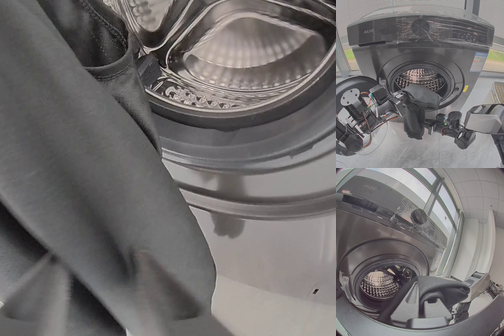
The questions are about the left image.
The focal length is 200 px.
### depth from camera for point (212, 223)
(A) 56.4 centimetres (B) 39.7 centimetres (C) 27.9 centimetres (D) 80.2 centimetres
(C)

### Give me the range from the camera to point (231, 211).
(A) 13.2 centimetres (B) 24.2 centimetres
(B)

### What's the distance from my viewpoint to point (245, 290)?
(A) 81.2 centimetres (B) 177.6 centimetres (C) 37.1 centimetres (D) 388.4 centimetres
(C)

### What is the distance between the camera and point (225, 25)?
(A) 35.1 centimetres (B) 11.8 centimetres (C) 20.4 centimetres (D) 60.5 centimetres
(A)

